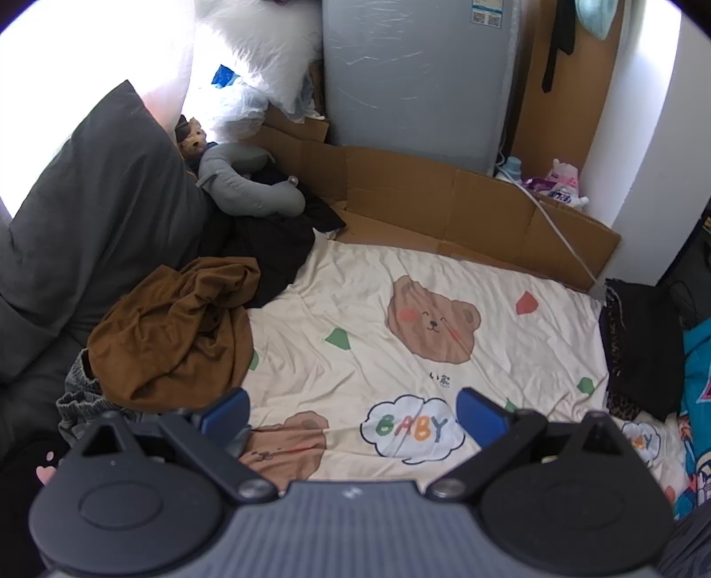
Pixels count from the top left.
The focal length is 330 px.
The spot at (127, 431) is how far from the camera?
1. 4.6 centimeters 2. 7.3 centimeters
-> 2
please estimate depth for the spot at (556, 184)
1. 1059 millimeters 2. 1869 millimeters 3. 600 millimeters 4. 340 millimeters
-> 3
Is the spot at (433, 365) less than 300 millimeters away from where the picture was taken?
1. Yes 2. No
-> 2
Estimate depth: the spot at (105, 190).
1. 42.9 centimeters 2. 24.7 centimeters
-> 1
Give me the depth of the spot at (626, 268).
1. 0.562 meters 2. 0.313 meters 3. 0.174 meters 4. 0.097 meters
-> 1
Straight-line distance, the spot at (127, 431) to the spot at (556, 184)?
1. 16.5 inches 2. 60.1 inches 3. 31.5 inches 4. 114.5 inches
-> 3
